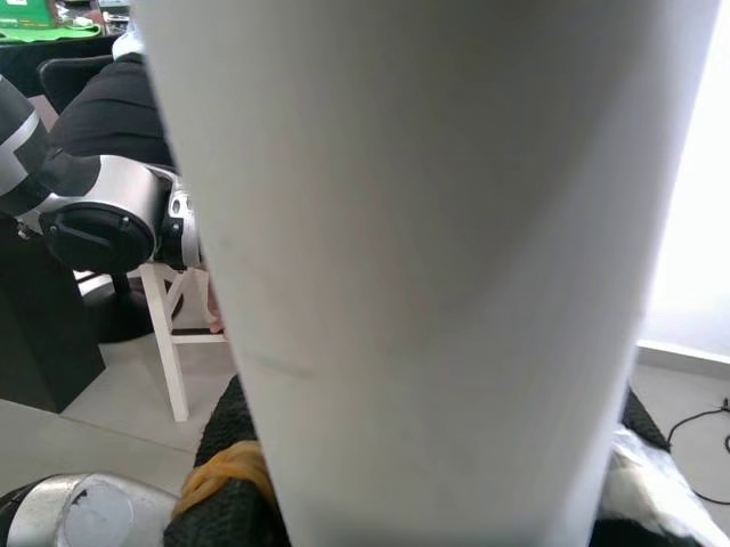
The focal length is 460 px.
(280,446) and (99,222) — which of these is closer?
(280,446)

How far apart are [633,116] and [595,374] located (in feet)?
0.101

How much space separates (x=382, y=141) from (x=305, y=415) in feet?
0.120

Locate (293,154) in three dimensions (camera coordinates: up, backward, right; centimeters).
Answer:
(1.2, -4.8, -0.8)

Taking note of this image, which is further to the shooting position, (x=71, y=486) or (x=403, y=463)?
(x=71, y=486)

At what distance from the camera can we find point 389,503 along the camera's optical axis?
0.209 feet

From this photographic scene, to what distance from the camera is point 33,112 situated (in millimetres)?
280

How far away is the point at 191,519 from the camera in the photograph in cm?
6.6

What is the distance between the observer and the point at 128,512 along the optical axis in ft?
1.158

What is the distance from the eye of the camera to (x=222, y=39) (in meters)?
0.047

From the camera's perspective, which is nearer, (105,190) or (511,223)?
(511,223)

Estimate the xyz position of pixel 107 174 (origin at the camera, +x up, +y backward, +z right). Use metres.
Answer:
(0.061, -0.291, -0.167)

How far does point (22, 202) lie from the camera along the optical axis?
10.89 inches

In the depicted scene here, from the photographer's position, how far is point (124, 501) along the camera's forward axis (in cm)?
35.3

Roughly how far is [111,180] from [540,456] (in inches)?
12.12

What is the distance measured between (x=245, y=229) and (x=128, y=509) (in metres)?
0.396

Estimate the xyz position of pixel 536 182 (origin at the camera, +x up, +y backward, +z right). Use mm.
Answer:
(9, -46, 17)

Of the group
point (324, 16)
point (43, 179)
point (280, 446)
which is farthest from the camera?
point (43, 179)

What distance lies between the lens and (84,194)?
28.2 cm

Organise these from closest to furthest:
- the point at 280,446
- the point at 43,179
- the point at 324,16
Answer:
the point at 324,16 < the point at 280,446 < the point at 43,179

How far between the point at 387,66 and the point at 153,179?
298mm

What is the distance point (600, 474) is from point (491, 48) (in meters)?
0.062

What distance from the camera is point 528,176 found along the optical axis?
46 millimetres
